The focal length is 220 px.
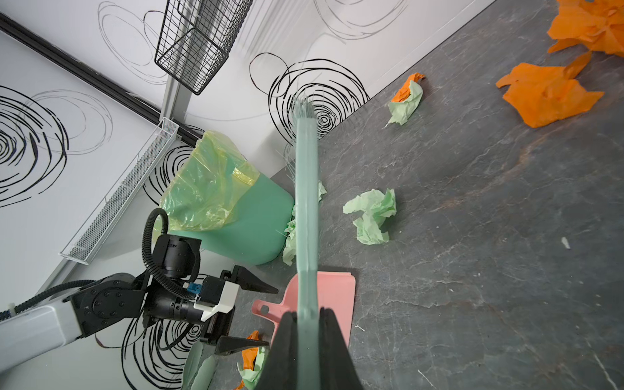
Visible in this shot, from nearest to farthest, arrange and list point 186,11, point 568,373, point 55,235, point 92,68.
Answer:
1. point 568,373
2. point 186,11
3. point 55,235
4. point 92,68

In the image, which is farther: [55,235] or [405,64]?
[55,235]

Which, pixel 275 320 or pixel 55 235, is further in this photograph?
pixel 55 235

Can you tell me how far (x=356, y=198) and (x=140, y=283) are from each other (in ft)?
1.203

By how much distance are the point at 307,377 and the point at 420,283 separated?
0.215 m

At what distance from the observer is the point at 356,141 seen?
0.499 metres

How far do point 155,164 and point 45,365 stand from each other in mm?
525

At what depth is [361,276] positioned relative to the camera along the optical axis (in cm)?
31.1

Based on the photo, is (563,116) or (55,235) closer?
(563,116)

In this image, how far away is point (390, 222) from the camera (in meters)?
0.316

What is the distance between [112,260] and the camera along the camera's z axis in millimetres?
625

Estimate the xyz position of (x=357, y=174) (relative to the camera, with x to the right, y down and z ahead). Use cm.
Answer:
(8.7, -3.6, 43.3)

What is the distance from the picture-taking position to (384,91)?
50.1cm

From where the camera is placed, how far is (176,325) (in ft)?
2.216

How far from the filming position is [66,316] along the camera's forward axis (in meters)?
0.281

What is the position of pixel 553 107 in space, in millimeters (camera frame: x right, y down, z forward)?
(214, -72, 203)

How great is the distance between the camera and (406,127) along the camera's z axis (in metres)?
0.386

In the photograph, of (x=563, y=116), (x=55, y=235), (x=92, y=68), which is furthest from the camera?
(x=92, y=68)

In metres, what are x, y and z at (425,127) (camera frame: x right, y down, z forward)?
(0.175, -0.097, 0.349)

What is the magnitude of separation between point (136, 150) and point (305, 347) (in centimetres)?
90.4

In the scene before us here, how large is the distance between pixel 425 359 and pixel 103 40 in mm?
969

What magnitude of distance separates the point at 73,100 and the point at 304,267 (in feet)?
3.190

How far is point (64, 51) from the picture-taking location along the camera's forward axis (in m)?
0.660
